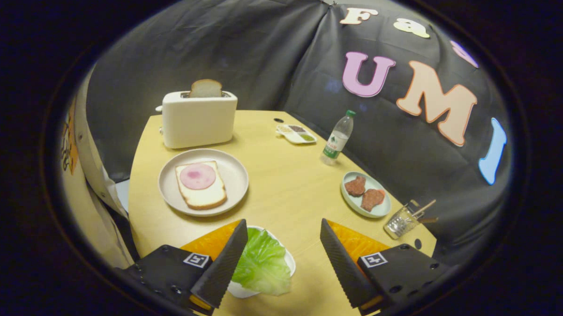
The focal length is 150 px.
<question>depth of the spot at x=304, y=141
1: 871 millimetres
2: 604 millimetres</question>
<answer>2: 604 millimetres</answer>
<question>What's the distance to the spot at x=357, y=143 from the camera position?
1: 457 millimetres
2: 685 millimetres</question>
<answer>2: 685 millimetres</answer>
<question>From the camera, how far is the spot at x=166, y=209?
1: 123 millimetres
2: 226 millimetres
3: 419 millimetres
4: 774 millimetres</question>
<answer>2: 226 millimetres</answer>
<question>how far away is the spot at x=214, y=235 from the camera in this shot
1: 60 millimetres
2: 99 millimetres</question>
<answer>2: 99 millimetres</answer>
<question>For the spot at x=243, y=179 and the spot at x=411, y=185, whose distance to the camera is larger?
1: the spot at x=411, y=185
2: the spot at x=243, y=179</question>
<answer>1: the spot at x=411, y=185</answer>
